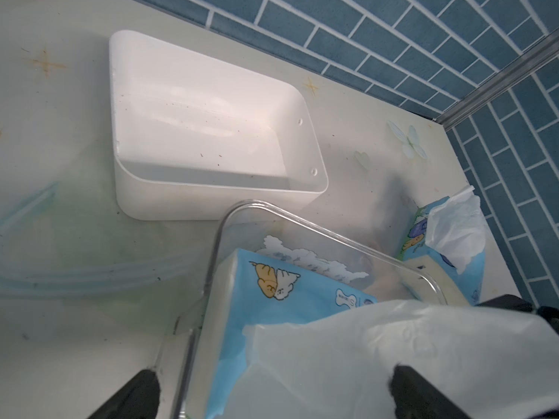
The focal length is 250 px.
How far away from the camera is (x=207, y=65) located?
0.246m

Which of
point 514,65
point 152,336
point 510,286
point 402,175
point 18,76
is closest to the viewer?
point 152,336

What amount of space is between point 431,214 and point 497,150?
0.473m

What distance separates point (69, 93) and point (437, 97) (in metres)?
0.732

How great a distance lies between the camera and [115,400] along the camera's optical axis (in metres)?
0.071

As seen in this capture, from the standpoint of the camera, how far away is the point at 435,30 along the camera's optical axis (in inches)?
18.94

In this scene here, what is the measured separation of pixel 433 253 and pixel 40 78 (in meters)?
0.436

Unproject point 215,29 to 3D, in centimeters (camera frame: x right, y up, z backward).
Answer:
(-9.5, 24.6, -38.8)

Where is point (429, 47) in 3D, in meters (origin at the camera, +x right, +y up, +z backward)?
(0.285, 0.287, -0.508)

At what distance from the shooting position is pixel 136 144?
0.231 meters

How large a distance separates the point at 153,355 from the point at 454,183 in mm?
658

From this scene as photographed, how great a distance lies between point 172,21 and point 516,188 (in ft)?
2.522

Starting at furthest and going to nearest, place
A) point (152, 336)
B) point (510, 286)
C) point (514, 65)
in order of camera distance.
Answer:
point (514, 65)
point (510, 286)
point (152, 336)

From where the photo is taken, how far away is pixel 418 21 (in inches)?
18.01

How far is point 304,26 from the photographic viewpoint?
0.417 meters

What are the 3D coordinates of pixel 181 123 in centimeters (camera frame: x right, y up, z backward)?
(-10.2, 8.1, -26.4)

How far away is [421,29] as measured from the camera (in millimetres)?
472

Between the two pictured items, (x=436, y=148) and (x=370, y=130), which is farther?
(x=436, y=148)

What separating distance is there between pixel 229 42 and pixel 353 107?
239 millimetres

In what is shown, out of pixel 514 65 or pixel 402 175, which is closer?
pixel 402 175

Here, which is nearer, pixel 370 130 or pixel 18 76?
pixel 18 76

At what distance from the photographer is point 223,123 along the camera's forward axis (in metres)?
0.293

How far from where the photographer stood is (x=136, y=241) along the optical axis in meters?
0.198
